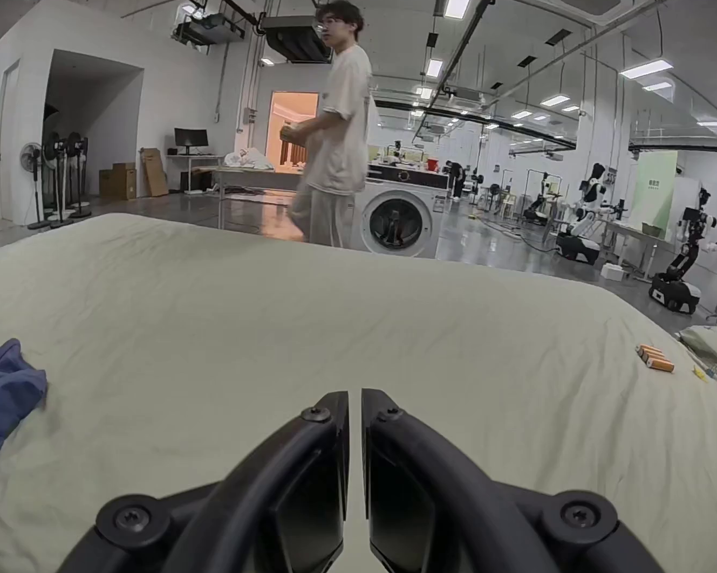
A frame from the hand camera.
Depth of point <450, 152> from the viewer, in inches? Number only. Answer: 269.2
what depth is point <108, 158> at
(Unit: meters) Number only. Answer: 4.044
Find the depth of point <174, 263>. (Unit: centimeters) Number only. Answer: 64.4
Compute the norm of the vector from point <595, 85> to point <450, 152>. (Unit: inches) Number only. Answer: 154.9
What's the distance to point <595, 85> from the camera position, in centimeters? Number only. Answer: 424.4
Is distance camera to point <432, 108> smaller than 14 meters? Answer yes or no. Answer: yes
